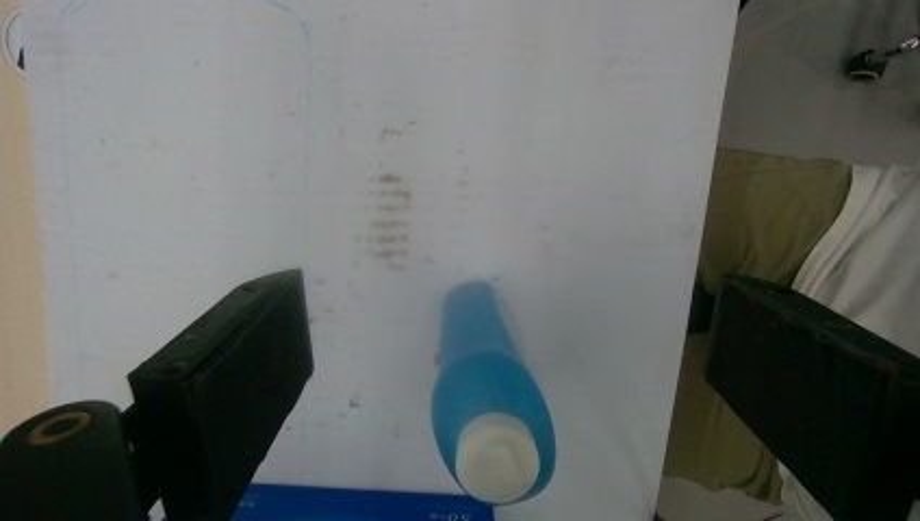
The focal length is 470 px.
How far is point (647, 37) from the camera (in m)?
0.33
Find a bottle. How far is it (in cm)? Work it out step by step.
Position in the image: (493, 396)
Opposite edges: (432, 420), (530, 375)
Size in the image = √((530 − 432)² + (420 − 375)²) = 108 px
Physical size ≈ 4.7 cm
Distance = focal length × physical size / size in the image = 470 × 4.7 / 108 = 20.5 cm
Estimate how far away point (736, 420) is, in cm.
48.6
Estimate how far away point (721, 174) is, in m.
0.46
